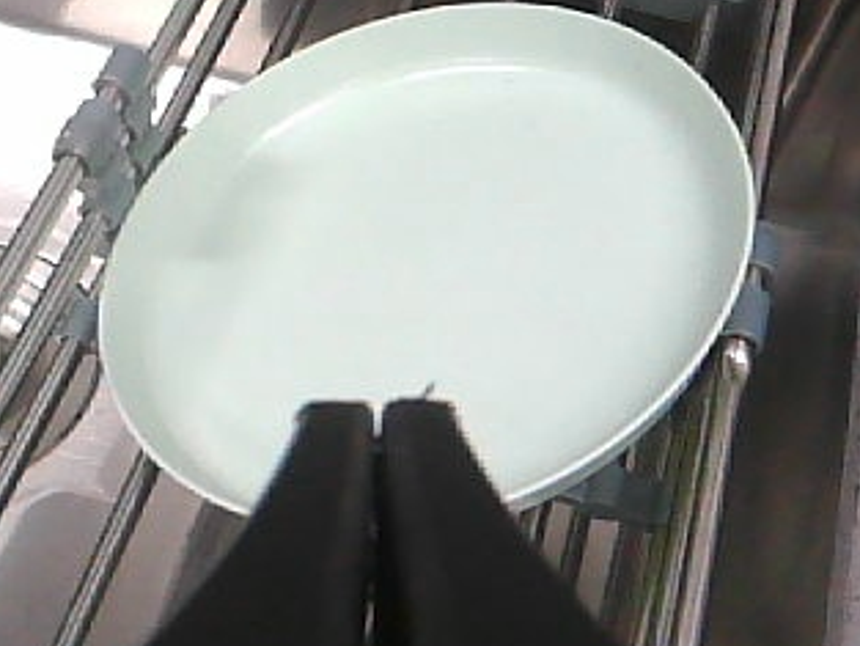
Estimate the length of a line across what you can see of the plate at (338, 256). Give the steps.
True span ≈ 17.4 cm
Endpoints: (112, 261), (746, 249)
Apparent span = √((746 - 112)² + (261 - 249)²) = 634 px
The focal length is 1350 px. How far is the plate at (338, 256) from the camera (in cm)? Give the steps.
Depth = focal length × true span / apparent span = 1350 × 17.4 / 634 = 37.1 cm
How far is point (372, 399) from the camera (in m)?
0.36
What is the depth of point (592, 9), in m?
0.51
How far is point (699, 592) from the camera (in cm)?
29.4
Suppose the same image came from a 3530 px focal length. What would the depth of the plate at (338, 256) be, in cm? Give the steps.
Depth = focal length × true span / apparent span = 3530 × 17.4 / 634 = 96.9 cm
